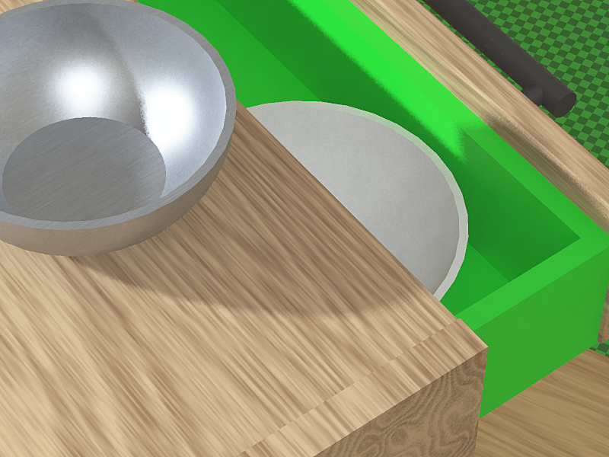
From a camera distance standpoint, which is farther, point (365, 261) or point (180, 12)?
point (180, 12)

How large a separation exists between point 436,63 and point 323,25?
5.6 centimetres

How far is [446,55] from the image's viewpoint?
0.667m

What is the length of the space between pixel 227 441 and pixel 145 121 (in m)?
0.120

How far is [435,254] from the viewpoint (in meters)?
0.667

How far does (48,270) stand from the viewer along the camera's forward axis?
1.925 feet

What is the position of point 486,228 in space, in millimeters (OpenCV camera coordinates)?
(63, 0, 679)

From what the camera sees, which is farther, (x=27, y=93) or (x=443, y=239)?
(x=443, y=239)

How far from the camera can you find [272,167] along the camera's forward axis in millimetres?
614

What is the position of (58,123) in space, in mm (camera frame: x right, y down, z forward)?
(-77, -33, 620)

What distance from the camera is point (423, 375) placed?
1.843 ft

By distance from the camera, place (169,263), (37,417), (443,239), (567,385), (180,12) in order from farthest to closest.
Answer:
(567,385) → (180,12) → (443,239) → (169,263) → (37,417)

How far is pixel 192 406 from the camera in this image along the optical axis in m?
0.555

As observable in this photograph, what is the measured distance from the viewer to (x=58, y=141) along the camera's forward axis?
0.615 meters

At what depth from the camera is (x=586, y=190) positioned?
0.629m

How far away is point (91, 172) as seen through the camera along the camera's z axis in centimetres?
60.6

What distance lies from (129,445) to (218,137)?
10.0cm

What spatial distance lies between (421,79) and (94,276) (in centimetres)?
15.2

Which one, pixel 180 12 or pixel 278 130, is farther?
pixel 180 12

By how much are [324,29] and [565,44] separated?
149.9cm

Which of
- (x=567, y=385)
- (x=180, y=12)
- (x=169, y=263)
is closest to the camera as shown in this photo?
(x=169, y=263)

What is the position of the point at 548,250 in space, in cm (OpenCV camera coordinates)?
(8.1, 0.7, 65.1)

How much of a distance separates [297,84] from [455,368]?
0.686 ft
